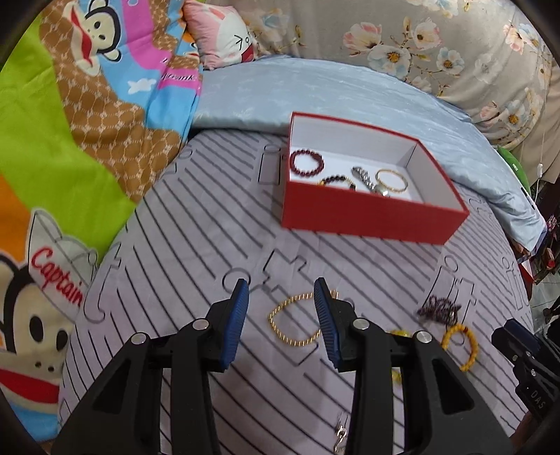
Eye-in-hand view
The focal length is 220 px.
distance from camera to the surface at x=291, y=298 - 18.2 cm
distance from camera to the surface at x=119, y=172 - 25.6 cm
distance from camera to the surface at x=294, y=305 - 17.8 cm
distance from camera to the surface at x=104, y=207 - 20.3 cm
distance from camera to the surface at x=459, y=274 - 20.4 cm
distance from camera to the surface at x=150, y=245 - 20.0 cm
